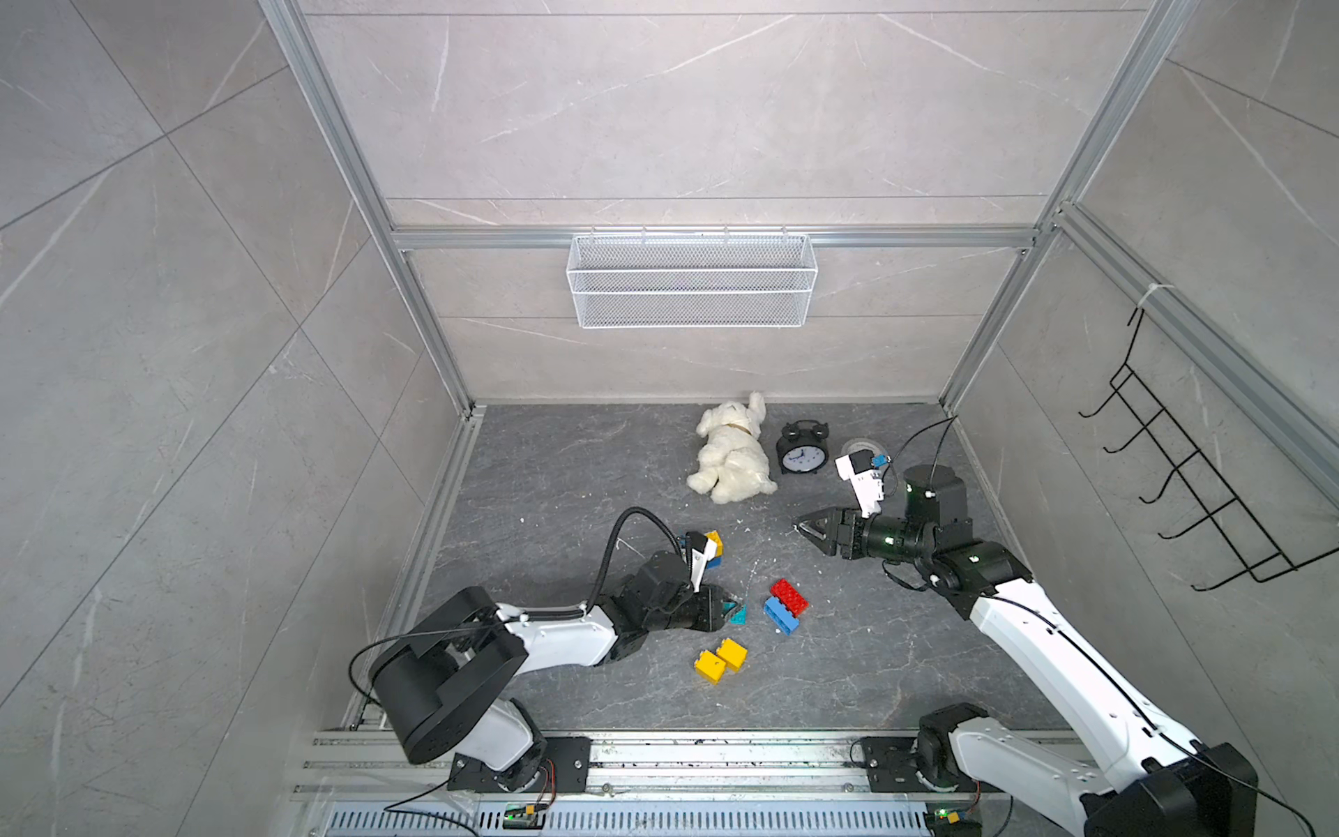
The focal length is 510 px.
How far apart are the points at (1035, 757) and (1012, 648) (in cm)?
13.7
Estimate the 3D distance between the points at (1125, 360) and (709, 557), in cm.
70.1
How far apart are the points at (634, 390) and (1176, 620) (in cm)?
104.5
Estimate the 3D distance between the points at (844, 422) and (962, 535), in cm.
61.8
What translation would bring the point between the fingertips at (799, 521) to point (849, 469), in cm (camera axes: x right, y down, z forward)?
5.7, -8.1, -5.3
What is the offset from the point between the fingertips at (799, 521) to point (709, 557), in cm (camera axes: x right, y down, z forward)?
-13.2, 6.4, 4.4
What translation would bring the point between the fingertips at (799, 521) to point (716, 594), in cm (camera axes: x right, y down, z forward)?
-12.5, 10.7, -0.8
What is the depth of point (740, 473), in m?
0.991
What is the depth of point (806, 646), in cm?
86.7
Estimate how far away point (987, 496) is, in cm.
112.1
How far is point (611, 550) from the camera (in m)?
0.692
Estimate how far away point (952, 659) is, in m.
0.853
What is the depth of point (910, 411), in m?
1.220
